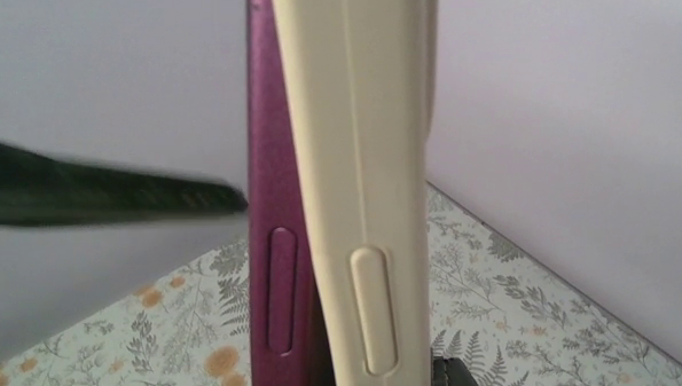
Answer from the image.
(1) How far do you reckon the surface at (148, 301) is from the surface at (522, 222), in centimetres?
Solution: 51.9
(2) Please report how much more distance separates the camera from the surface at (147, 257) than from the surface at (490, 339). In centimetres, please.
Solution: 26.8
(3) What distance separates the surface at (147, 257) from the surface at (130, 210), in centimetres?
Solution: 75.5
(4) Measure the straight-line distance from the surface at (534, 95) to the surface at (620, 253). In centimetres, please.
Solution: 18.0
